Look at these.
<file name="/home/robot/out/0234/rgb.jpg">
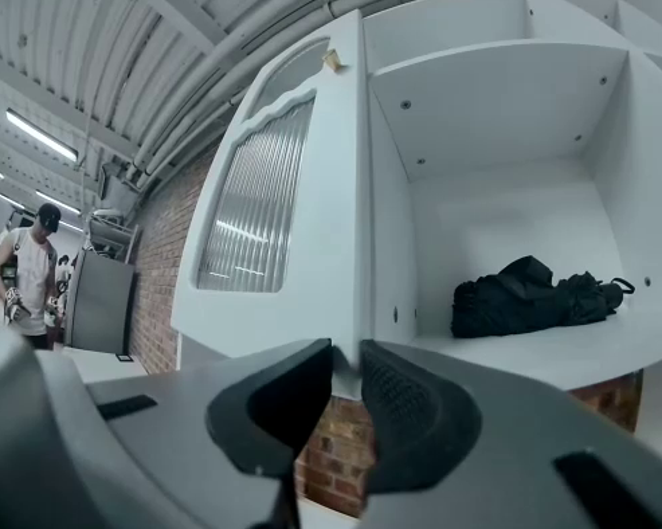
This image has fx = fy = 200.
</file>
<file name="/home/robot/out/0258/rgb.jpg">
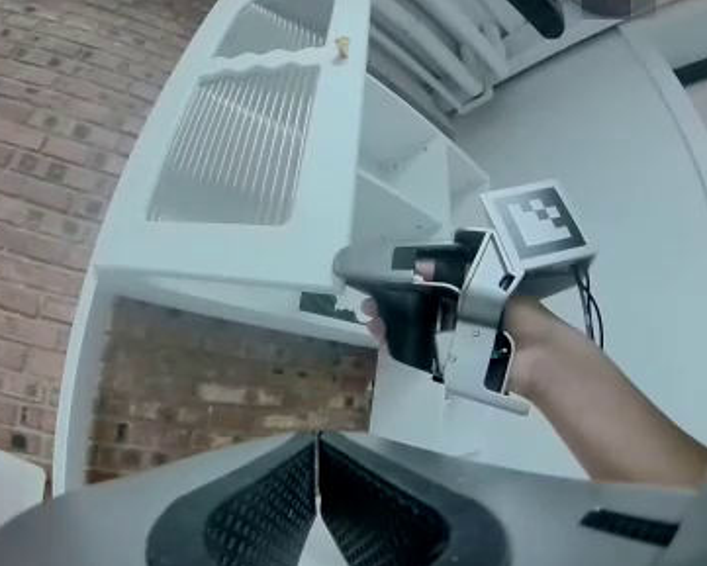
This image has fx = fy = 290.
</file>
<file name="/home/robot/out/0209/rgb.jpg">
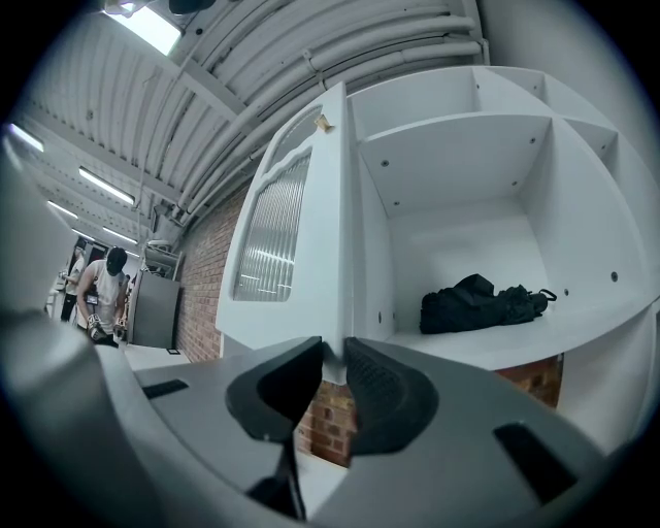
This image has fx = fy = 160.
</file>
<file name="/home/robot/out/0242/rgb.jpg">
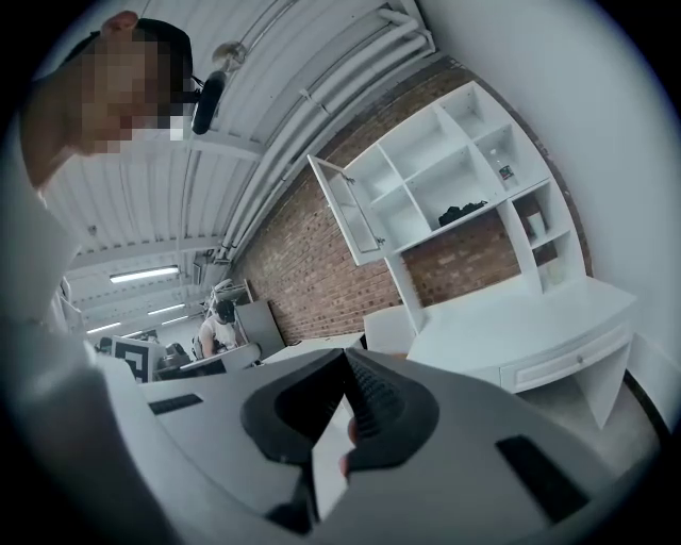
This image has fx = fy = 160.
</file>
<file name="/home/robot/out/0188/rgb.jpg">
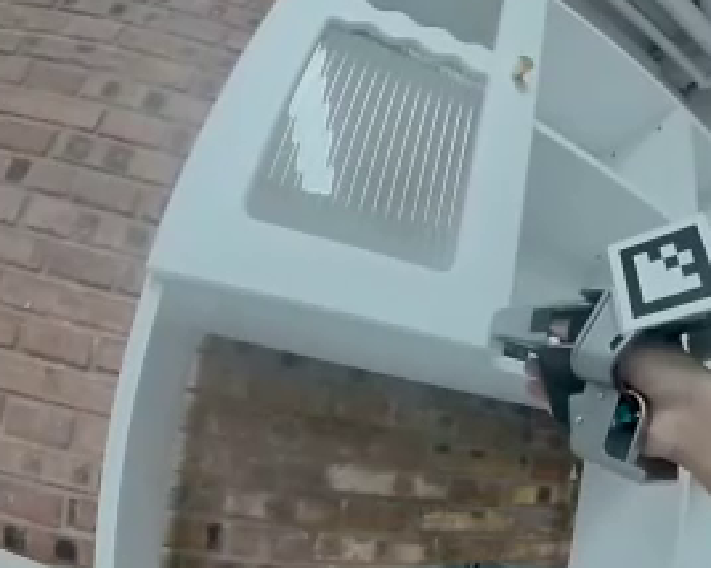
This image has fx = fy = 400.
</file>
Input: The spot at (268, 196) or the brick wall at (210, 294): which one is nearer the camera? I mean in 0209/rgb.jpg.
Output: the spot at (268, 196)
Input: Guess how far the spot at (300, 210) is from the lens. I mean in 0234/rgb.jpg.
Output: about 15.1 cm
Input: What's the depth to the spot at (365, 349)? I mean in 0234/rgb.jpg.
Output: about 10.3 cm
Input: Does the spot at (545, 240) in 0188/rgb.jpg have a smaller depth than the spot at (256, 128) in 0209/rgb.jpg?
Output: yes
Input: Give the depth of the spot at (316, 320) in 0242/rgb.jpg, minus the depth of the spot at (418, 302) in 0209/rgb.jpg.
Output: 150.7 cm
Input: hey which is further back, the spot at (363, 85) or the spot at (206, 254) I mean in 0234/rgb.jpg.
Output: the spot at (206, 254)
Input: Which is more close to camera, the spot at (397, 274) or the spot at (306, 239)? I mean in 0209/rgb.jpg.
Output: the spot at (306, 239)
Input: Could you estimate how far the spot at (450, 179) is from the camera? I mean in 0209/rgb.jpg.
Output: about 26.7 cm
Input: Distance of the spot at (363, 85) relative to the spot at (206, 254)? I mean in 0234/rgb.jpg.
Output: about 27.8 cm
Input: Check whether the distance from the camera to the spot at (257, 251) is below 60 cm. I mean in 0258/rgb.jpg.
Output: yes
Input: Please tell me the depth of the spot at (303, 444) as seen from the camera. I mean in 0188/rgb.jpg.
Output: about 60.1 cm
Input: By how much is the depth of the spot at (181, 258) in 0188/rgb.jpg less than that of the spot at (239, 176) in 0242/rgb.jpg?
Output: 130.8 cm
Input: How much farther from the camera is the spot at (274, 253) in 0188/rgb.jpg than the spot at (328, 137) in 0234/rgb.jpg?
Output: 18.3 cm
